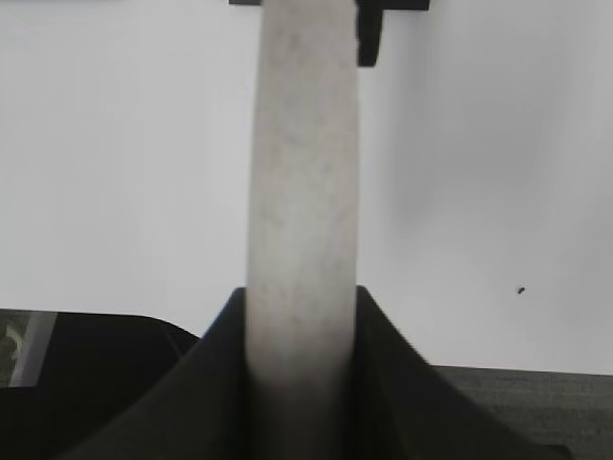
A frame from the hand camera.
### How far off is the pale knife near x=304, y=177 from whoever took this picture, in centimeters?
8.1 cm

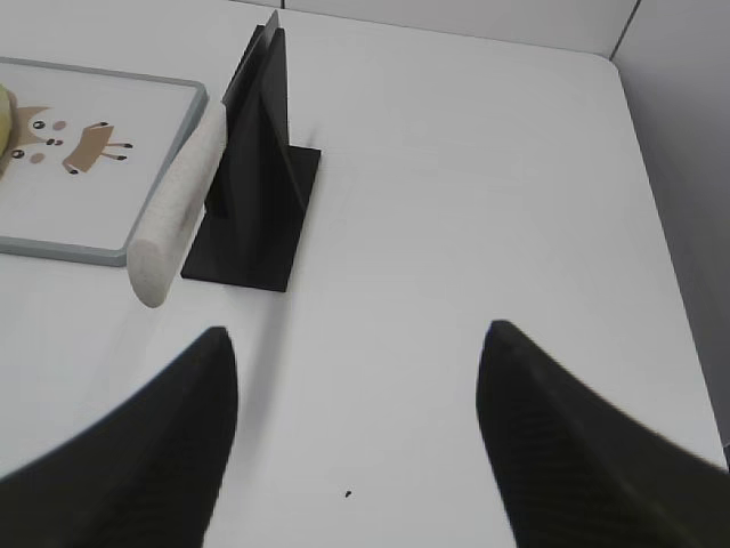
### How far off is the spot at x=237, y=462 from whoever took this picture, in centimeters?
33.4 cm

